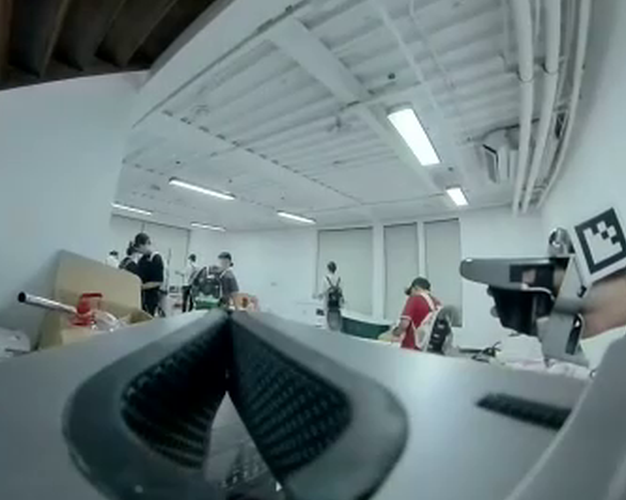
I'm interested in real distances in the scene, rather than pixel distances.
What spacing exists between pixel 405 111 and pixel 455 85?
0.69 meters

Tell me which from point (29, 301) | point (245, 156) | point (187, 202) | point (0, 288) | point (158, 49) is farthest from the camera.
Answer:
point (187, 202)

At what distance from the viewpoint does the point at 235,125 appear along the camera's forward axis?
259.2cm

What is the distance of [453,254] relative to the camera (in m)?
5.21

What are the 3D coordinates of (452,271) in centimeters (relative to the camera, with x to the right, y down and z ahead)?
(244.7, 44.0, 520.6)

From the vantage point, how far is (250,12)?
1036 millimetres

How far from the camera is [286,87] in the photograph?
2022 millimetres

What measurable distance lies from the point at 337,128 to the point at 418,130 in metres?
0.63

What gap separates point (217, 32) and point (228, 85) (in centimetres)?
83.7

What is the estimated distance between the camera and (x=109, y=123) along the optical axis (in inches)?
54.34

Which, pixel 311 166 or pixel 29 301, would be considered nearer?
pixel 29 301

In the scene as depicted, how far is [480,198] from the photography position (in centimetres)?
476.0

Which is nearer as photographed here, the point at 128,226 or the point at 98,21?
the point at 98,21

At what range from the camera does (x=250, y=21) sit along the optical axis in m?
1.10

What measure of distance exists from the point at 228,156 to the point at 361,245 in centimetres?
310.3

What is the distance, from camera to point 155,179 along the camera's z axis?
354.9 centimetres

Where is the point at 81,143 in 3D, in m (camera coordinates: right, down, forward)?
(-1.361, -0.587, 1.237)

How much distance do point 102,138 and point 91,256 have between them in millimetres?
774

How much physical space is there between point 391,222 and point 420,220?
0.51m

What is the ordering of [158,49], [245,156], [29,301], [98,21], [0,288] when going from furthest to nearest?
1. [245,156]
2. [158,49]
3. [0,288]
4. [98,21]
5. [29,301]

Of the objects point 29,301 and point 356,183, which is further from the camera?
point 356,183

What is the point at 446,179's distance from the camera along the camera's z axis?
13.530 ft

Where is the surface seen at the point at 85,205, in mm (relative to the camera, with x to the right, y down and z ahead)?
(-1343, -205, 1336)
